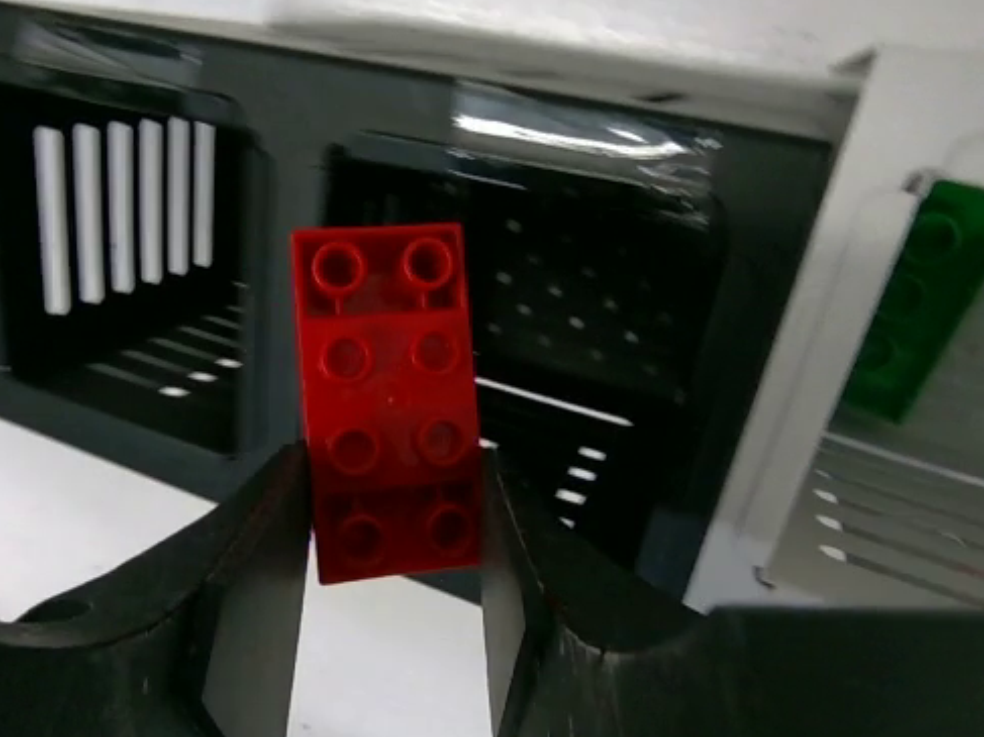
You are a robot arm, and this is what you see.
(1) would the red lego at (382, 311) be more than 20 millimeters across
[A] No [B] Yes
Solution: B
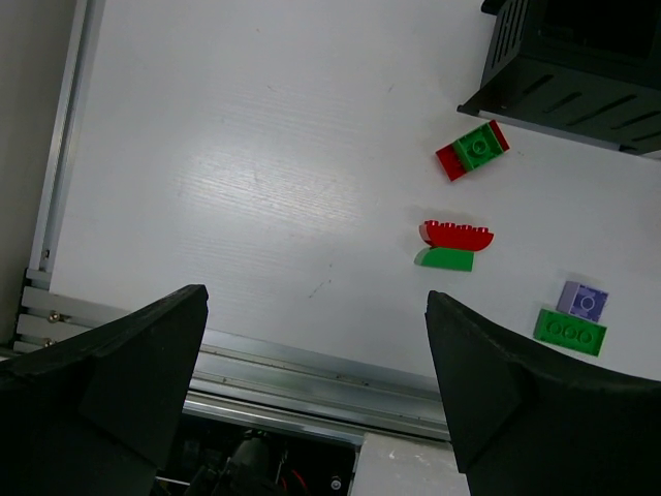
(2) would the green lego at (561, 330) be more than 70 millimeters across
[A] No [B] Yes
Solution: A
